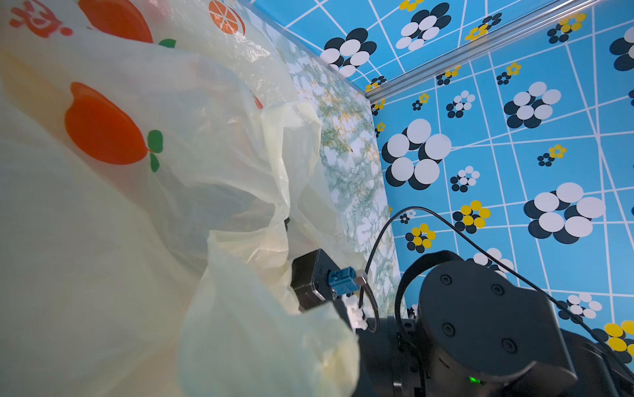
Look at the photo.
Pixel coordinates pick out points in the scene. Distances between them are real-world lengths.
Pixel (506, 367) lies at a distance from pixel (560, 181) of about 26.4 inches.
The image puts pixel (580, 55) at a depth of 20.9 inches.
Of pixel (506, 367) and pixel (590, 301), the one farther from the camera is pixel (590, 301).
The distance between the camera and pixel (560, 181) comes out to 21.9 inches.
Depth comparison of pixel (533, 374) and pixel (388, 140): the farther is pixel (388, 140).
